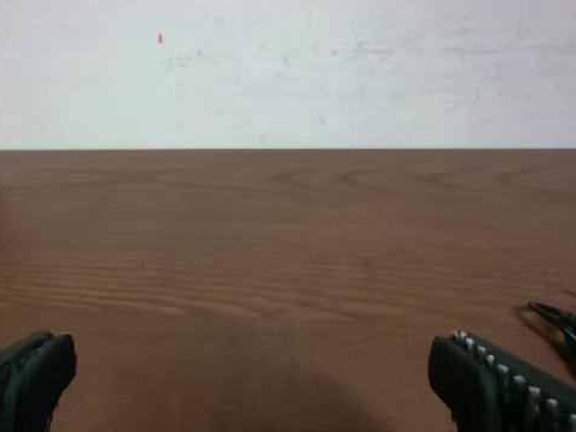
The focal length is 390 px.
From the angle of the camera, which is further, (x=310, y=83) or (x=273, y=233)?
(x=310, y=83)

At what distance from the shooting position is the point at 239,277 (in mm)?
364

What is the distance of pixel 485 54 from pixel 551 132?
166 mm

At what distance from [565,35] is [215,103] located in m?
0.477

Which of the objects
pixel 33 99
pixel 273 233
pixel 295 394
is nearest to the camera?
pixel 295 394

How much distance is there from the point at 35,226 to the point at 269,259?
28.2 centimetres

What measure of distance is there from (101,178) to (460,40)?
20.70 inches

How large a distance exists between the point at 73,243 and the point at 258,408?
278 millimetres

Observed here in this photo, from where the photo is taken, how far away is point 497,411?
0.237ft

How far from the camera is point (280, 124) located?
0.595 metres

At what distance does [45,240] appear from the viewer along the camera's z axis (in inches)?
16.07

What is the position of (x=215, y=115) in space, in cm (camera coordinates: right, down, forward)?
(-11.2, -15.3, 58.7)

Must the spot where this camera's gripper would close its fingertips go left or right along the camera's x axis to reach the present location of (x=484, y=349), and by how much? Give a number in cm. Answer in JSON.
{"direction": "right", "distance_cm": 4.9}

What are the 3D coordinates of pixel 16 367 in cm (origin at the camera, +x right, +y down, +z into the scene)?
(-5.1, 2.9, 6.9)

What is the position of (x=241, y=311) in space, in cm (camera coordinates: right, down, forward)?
(-4.0, 8.1, 32.7)

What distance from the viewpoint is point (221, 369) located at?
0.281 m

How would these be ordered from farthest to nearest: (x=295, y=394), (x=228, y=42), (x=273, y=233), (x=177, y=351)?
(x=228, y=42) > (x=273, y=233) > (x=177, y=351) > (x=295, y=394)

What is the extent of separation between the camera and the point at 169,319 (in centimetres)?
31.8

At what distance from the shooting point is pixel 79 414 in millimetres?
247

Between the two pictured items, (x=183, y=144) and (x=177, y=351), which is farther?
(x=183, y=144)

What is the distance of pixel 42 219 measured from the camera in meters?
0.446

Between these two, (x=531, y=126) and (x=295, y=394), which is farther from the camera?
(x=531, y=126)

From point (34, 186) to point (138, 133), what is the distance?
17.2 centimetres

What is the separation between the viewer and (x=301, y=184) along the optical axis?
52.0 centimetres

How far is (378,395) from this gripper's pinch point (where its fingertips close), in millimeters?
205

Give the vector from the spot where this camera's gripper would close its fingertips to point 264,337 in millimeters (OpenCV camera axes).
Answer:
(-10, 62, 210)

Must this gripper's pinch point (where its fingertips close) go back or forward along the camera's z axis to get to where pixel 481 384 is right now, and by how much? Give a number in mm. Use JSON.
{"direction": "back", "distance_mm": 18}
